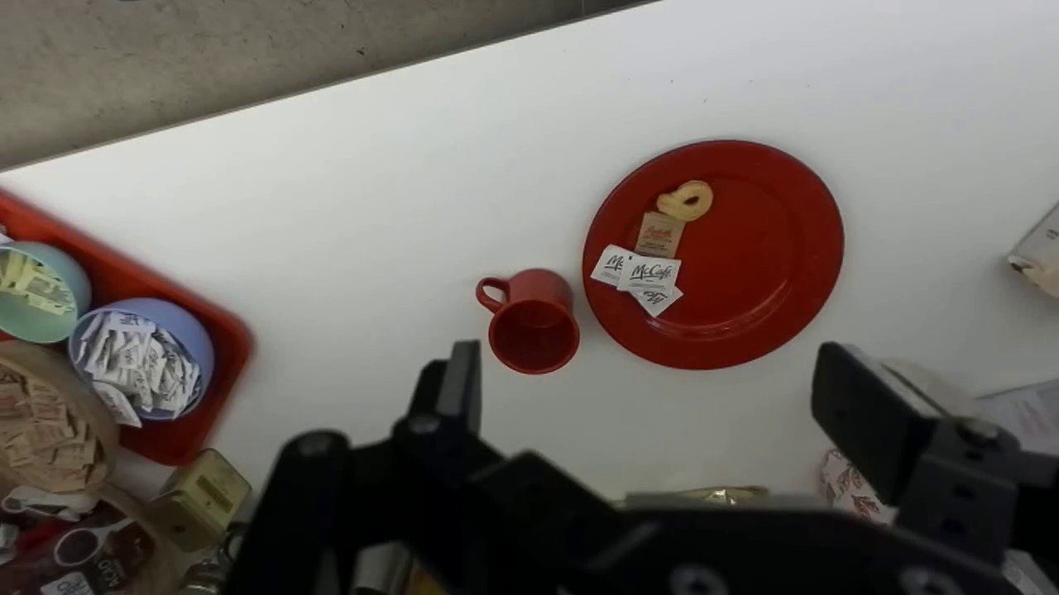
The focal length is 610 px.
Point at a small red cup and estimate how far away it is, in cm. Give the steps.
Pixel: (533, 333)
Endpoints: (519, 271), (540, 373)
Span in pixels = √((540 - 519)² + (373 - 271)²) = 104 px
Physical span ≈ 11.1 cm
Depth = focal length · physical span / span in pixels = 610 · 11.1 / 104 = 65.1 cm
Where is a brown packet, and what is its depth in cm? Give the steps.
Pixel: (659, 235)
Endpoints: (654, 255), (666, 215)
Span in pixels = √((666 - 654)² + (255 - 215)²) = 42 px
Physical span ≈ 4.4 cm
Depth = focal length · physical span / span in pixels = 610 · 4.4 / 42 = 63.9 cm
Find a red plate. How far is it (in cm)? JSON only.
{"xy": [758, 264], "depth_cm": 63.3}
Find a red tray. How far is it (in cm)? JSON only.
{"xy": [236, 330], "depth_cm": 70.8}
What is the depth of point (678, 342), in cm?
67.3
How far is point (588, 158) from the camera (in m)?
0.596
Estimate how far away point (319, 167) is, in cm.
62.1
